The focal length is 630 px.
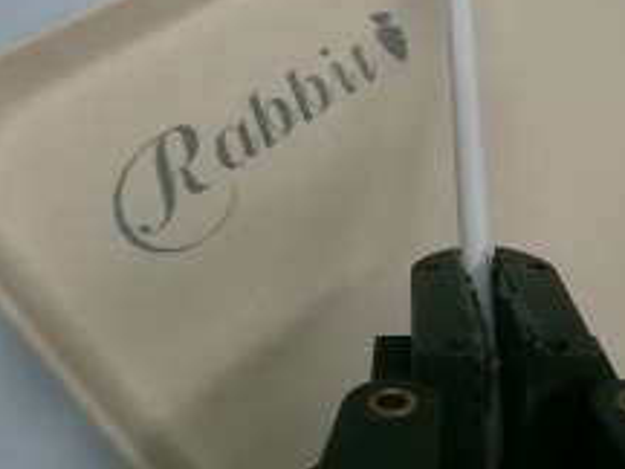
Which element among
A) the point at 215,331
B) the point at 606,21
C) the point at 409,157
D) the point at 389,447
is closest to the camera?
the point at 389,447

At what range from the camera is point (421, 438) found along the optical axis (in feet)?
0.204

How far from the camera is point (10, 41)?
0.199 meters

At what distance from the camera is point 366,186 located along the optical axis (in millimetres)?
174

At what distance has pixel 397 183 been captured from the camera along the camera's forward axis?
6.84 inches

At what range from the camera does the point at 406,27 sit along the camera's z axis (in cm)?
20.1

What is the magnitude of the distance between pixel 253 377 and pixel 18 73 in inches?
4.04

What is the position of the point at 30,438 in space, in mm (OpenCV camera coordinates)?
(-60, 44, 146)

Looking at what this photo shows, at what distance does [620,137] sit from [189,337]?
0.137 m

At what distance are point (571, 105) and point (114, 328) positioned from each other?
0.144m

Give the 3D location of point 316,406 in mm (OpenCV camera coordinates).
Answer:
(1, 40, 145)

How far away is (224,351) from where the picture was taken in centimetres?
15.2

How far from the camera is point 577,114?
0.609 feet

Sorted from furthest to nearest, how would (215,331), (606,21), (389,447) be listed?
(606,21) > (215,331) > (389,447)

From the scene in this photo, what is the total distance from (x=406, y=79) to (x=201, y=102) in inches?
2.37

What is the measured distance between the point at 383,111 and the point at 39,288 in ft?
0.330

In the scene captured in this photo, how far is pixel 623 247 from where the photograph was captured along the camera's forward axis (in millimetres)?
164

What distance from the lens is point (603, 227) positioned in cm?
16.7

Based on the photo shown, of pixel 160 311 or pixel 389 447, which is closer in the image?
pixel 389 447

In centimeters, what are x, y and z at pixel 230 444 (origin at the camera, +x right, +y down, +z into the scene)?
(-1.8, 4.6, 14.2)

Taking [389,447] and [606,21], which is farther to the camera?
[606,21]

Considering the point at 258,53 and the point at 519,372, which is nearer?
the point at 519,372
